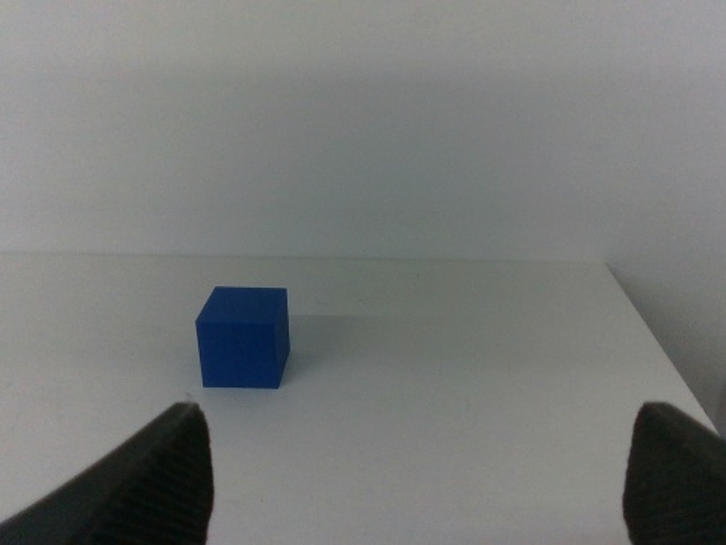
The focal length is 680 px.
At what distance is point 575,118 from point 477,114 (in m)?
0.086

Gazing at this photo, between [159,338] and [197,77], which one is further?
[197,77]

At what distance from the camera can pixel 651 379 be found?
47.3 centimetres

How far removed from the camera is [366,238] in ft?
2.133

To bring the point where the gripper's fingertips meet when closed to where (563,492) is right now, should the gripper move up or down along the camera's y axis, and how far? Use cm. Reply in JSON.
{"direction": "down", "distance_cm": 8.7}

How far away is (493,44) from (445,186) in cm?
12.9

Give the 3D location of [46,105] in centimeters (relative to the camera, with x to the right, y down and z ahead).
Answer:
(-27.6, -14.6, 60.5)

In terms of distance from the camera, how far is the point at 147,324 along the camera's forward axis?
54.2cm

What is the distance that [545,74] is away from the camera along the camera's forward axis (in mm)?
583

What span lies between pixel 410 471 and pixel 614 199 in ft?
1.195

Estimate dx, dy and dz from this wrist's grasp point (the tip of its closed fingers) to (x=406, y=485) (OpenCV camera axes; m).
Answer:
(0.014, 0.084, 0.257)

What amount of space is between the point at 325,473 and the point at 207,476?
0.280 m

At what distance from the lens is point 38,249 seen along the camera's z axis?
0.664 metres

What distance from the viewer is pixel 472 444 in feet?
1.338

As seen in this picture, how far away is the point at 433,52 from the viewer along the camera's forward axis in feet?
1.896

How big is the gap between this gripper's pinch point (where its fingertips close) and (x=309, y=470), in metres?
0.282

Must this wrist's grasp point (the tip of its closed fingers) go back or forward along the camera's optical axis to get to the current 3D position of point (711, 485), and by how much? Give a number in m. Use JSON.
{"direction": "back", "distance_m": 0.028}

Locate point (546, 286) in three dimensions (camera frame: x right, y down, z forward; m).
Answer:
(0.164, 0.013, 0.607)

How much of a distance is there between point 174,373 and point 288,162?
0.231m

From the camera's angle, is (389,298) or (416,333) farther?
(389,298)

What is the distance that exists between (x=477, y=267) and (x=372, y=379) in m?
0.218

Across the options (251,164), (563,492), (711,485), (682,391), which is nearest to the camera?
(711,485)

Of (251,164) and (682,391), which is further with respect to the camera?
(251,164)

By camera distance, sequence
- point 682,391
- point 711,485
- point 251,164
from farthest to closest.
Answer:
1. point 251,164
2. point 682,391
3. point 711,485

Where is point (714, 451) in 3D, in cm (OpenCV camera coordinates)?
(4.9, 2.5, 9.5)

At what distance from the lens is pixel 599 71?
22.88 inches

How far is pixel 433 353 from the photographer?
50.2 cm
